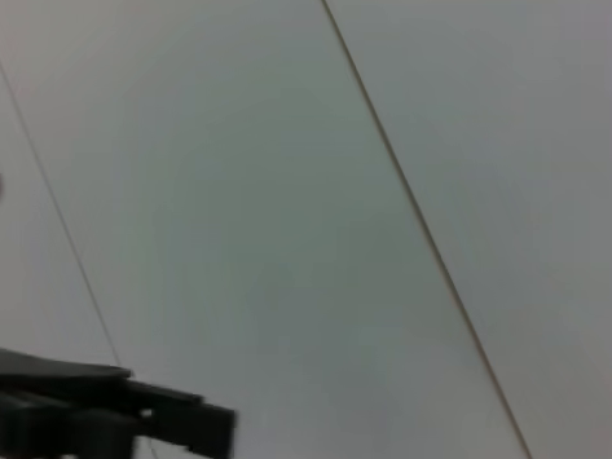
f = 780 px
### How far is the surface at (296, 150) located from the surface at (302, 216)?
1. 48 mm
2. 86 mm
1.

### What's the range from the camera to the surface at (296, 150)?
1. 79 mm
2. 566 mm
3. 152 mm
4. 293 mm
2.

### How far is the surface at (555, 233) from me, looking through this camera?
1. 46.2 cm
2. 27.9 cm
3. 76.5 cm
1.

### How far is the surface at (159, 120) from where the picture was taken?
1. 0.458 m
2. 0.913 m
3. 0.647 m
3.

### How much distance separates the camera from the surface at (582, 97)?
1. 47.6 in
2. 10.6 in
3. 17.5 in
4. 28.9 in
3.

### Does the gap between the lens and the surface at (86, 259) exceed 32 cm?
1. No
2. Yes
2.

